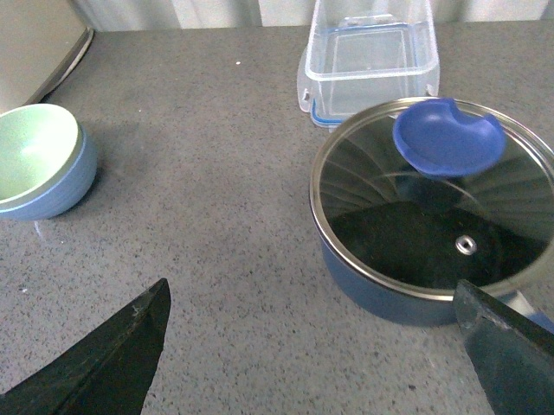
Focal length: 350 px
What's the depth of the surface at (221, 240) in this frame?

13.8 inches

Let me check the distance from the surface at (97, 312) to the surface at (318, 345).

8.4 inches

The surface at (11, 88) — depth?

19.2 inches

Can you see whether the surface at (318, 345) or the surface at (28, 92) is farther from the camera?

the surface at (28, 92)

depth from camera for the surface at (60, 111)

15.2 inches

please estimate depth for the surface at (217, 263)

13.3 inches

